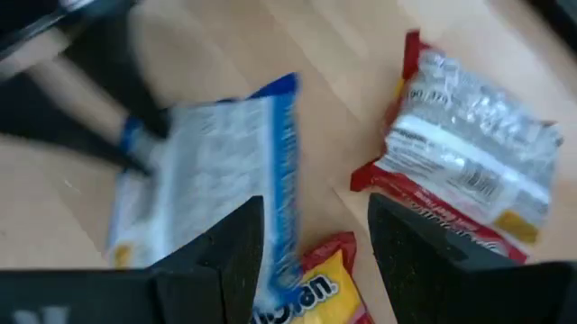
Scanning the image like a line of Arabic text, which would you come to first, the blue packet at x=212, y=180 or the red-and-white packet at x=469, y=153?
The red-and-white packet.
Suppose the blue packet at x=212, y=180 stays put and the red-and-white packet at x=469, y=153 gets nudged toward it. Seen from the camera, does the red-and-white packet at x=469, y=153 slide right or left?
Left.
